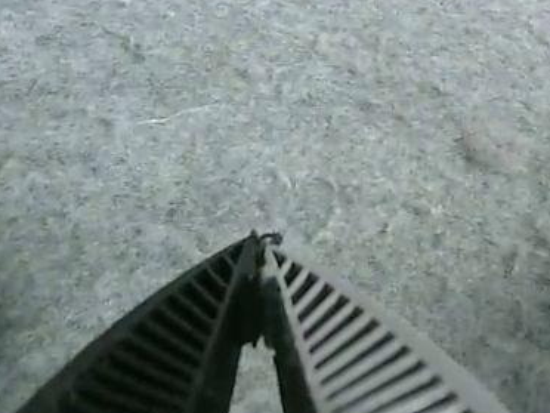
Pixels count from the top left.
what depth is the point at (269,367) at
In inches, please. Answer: Close to 7.9 inches.
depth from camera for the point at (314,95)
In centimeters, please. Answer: It's roughly 27.3 centimeters from the lens.
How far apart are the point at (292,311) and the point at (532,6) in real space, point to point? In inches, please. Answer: Close to 12.4 inches.
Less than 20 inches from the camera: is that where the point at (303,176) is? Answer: Yes.
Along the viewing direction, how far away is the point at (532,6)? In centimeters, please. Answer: About 35.9 centimeters from the camera.
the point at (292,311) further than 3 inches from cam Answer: Yes.
